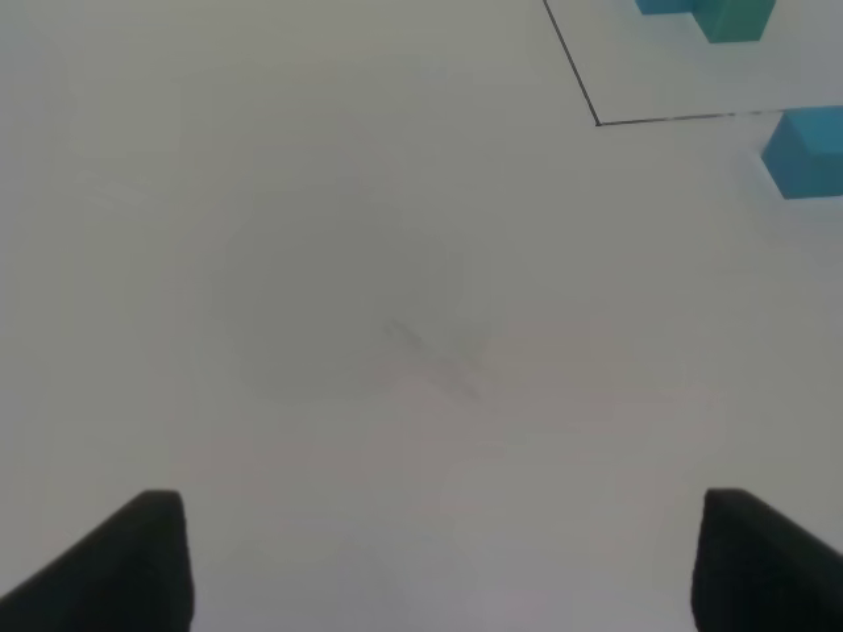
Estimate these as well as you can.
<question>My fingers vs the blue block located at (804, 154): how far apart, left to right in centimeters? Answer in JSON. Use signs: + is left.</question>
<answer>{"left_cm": -23}</answer>
